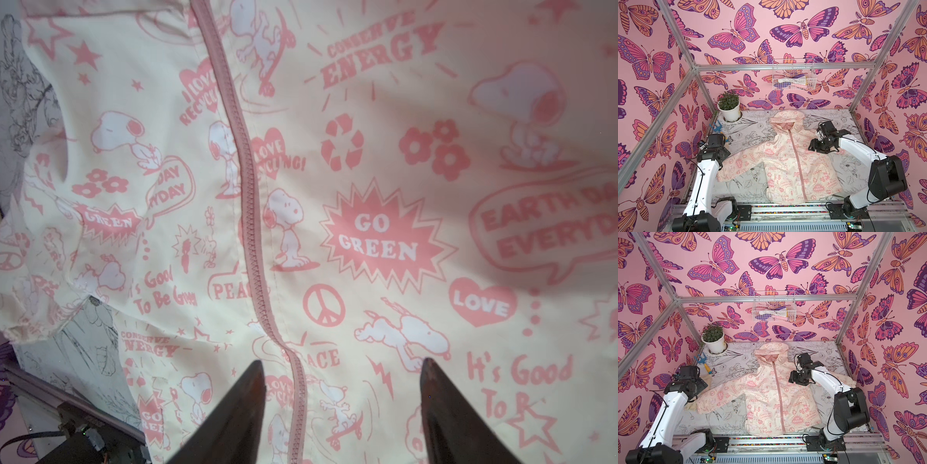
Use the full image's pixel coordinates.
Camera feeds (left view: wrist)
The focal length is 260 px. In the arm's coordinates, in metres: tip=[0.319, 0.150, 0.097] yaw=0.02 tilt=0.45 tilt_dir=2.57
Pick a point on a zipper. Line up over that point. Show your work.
Zipper: at (250, 193)
Where the gripper would land: (385, 295)
Gap right in the image ≈ -0.102 m
Gap up in the image ≈ 0.051 m
Image right, in the arm's axes = (cos(yaw), sin(yaw)) = (cos(0.02), sin(0.02)) = (1.000, 0.020)
Image up, in the arm's axes = (-sin(yaw), cos(yaw)) = (-0.020, 1.000)
Move = gap right * image right + gap up * image up = -0.102 * (1.000, 0.020) + 0.051 * (-0.020, 1.000) = (-0.103, 0.049) m
Goal = tip + move = (0.319, 0.150) + (-0.103, 0.049) = (0.216, 0.199) m
Distance to move = sqrt((-0.103)^2 + 0.049^2) = 0.114 m
Lined up before moving (within 0.02 m)? 0.114 >= 0.02, so no
